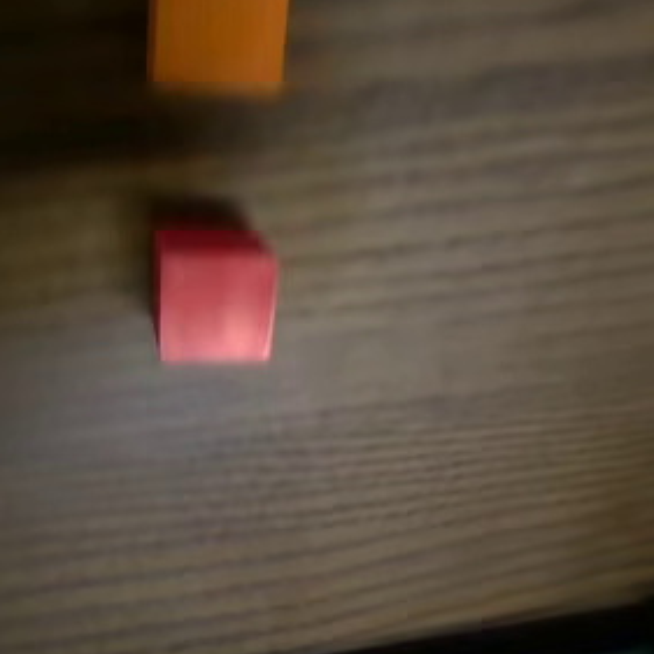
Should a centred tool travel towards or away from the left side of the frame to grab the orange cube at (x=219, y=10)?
towards
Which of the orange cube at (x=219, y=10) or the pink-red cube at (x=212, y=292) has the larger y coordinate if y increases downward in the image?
the pink-red cube
